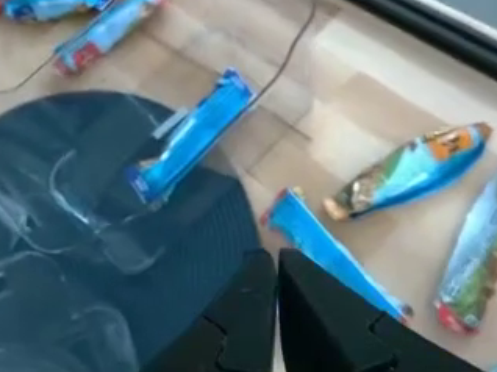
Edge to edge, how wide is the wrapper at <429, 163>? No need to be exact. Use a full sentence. The breadth of the wrapper at <429, 163> is about 4 centimeters.
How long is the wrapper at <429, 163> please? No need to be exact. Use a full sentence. Physically, the wrapper at <429, 163> is about 13 centimeters in length.
